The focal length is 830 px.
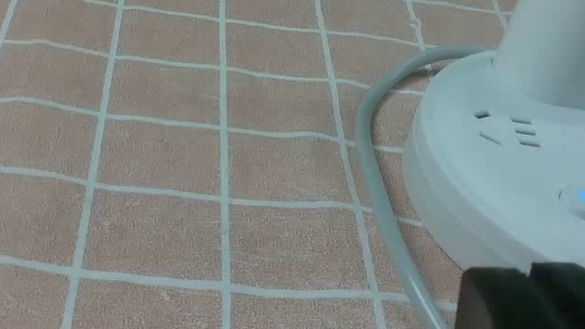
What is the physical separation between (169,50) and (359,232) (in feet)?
0.434

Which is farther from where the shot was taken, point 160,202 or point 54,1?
point 54,1

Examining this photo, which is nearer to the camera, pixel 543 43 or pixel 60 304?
pixel 60 304

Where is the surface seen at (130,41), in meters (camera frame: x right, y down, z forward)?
(-0.076, -0.058, 0.386)

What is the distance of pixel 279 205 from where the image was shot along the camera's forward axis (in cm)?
32.0

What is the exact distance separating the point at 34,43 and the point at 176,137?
0.290 ft

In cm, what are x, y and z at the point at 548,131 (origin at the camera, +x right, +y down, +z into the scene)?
(9.7, -1.3, 33.1)

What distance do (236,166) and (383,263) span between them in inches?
2.75

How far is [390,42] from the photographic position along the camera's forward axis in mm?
423

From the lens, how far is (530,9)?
0.333m

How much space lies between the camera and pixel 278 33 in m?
0.412

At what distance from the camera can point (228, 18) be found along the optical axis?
0.416 metres

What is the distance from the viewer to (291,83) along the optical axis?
1.255 ft

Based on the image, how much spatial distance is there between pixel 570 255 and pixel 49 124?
7.84 inches

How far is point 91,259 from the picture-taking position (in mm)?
285

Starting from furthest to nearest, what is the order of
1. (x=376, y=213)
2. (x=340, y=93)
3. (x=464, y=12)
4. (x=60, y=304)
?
1. (x=464, y=12)
2. (x=340, y=93)
3. (x=376, y=213)
4. (x=60, y=304)

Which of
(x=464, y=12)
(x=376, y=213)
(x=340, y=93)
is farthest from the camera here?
(x=464, y=12)

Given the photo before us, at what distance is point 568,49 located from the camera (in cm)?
32.9

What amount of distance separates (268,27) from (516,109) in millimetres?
133

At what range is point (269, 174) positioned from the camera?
1.092 feet

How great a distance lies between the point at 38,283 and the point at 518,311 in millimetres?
201

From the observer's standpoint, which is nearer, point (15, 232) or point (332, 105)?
point (15, 232)

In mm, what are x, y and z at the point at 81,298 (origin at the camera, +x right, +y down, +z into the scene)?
(-69, 44, 272)
